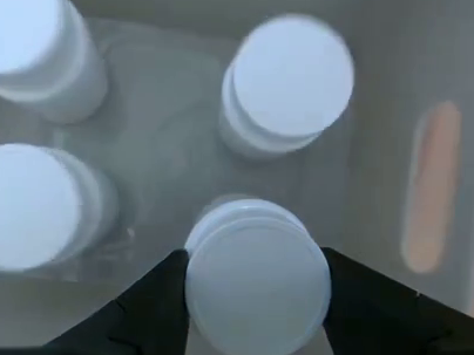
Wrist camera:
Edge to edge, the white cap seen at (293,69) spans 3.6 centimeters.
